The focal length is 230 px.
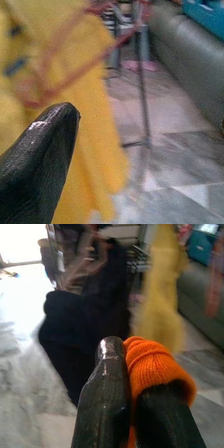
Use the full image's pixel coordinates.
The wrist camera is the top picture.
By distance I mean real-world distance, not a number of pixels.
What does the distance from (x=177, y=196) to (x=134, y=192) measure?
167 mm

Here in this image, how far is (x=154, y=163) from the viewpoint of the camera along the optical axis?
39.72 inches

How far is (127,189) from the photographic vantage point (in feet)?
3.041

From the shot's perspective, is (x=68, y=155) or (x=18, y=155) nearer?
(x=18, y=155)

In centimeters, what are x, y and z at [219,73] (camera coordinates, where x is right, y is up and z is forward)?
(40.9, 14.8, 84.1)

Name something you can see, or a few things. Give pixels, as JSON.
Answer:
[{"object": "yellow garment", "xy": [9, 88]}]

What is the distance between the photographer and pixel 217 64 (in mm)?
851

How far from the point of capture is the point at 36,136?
7.1 centimetres

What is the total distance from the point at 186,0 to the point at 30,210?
1173mm

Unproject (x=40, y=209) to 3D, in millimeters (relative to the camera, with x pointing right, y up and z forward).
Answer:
(-21, -28, 68)

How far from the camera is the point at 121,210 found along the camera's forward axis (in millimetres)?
860

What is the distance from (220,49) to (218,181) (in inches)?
20.89

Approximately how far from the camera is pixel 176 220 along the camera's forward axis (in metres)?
0.819

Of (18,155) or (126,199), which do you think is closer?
(18,155)

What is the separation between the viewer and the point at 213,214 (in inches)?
32.39

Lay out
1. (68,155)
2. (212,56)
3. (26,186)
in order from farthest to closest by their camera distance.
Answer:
1. (212,56)
2. (68,155)
3. (26,186)

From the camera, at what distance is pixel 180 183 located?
92.2cm

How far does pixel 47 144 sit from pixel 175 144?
3.539ft
